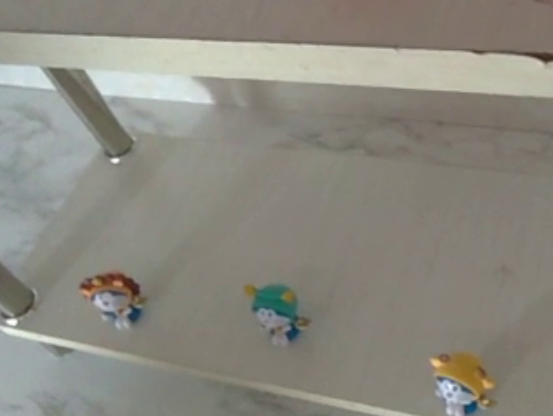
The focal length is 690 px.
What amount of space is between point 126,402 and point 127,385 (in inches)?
0.55

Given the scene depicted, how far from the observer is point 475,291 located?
0.446 metres

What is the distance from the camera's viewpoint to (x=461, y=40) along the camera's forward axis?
17.9 cm

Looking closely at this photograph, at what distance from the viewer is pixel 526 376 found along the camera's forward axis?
0.400m

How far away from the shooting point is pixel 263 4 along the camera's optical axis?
0.702 feet

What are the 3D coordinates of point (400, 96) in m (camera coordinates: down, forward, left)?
(-0.103, 0.625, -0.115)

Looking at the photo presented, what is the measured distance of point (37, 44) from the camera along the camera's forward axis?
0.242m

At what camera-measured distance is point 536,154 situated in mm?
579

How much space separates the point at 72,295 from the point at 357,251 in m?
0.220

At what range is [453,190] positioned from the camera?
50.2cm

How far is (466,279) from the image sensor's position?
45.3cm

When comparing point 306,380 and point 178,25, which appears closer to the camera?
point 178,25

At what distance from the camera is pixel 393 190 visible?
51.9cm

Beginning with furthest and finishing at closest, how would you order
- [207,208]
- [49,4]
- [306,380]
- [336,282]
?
[207,208]
[336,282]
[306,380]
[49,4]

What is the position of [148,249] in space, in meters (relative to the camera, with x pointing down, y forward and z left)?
(0.032, 0.551, 0.097)

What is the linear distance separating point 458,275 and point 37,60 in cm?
30.8

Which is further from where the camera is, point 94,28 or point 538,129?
point 538,129

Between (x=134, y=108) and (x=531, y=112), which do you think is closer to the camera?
(x=531, y=112)

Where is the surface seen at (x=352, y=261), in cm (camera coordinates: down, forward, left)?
(3.9, 48.9, -5.5)

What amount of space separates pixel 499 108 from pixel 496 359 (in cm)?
26.2

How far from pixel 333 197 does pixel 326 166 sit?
0.034 m

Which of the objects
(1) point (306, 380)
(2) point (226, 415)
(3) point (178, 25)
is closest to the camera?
(3) point (178, 25)

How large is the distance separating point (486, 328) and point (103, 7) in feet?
1.003
